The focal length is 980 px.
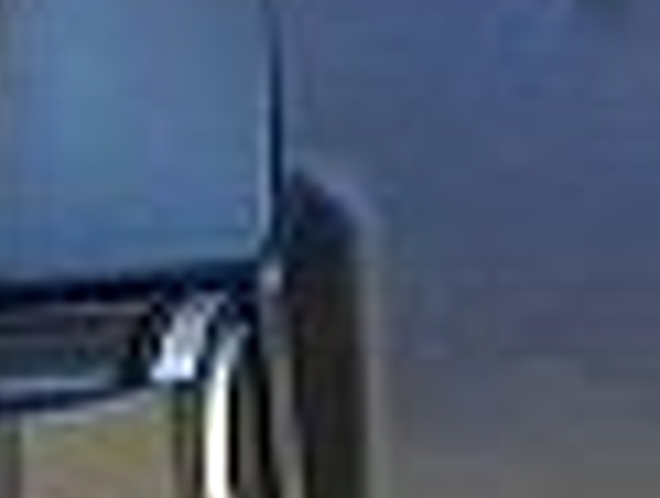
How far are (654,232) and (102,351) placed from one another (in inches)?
9.13

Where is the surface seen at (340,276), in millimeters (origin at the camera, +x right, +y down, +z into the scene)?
(4, 12, 439)

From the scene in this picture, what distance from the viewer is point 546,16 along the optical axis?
0.444 metres

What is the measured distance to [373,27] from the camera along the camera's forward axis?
45.5 cm

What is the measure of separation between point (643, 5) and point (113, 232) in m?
0.259

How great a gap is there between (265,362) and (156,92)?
174mm

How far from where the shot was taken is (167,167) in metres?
0.498

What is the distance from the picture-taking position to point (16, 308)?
1.475 feet

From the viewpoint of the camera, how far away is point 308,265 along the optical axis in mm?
442

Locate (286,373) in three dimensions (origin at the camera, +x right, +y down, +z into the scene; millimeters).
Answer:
(-19, 54, 423)

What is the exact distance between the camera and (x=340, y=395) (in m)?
0.429

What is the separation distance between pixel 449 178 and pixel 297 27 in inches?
3.91

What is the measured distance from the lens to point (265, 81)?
0.475 metres

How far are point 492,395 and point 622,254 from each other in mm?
78

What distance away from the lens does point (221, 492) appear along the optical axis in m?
0.367

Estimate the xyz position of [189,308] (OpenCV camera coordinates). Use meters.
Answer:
(-0.055, 0.023, 0.376)

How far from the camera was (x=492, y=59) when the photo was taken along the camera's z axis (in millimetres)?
446

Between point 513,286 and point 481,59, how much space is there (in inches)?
3.94
